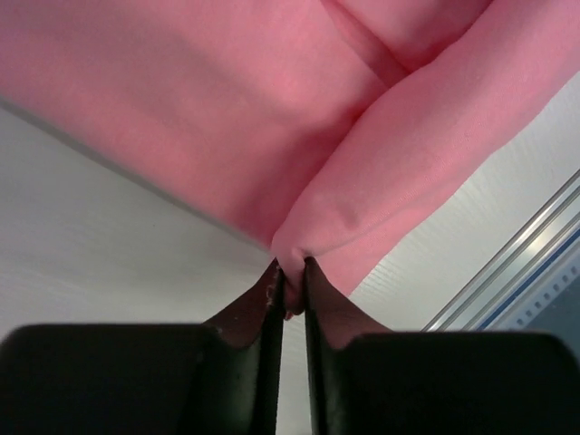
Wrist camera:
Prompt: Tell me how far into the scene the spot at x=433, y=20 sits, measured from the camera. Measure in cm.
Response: Around 13.0cm.

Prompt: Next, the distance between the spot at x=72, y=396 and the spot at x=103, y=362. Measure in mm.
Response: Around 3mm, point to point.

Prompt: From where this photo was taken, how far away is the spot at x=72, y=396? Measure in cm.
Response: 3.1cm from the camera.

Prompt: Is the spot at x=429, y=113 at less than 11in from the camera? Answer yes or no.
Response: yes

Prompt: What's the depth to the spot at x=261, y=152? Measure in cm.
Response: About 13.4cm.

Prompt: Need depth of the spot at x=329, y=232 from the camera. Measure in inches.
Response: It's about 5.3in away.

